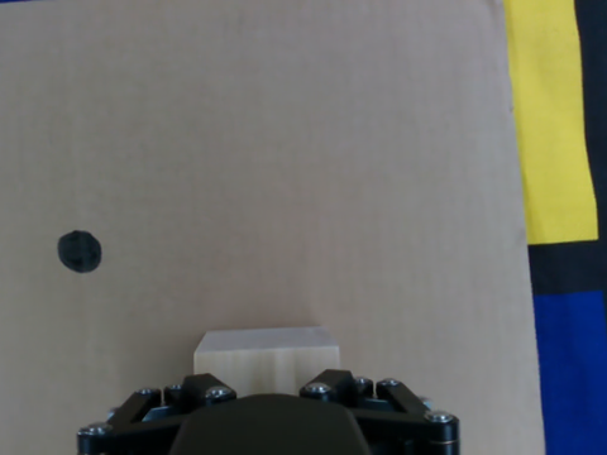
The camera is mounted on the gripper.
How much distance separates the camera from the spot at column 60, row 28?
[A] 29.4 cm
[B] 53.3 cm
A
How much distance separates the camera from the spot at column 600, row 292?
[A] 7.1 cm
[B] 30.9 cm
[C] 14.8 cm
B
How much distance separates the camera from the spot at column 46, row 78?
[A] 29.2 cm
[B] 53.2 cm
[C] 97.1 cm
A
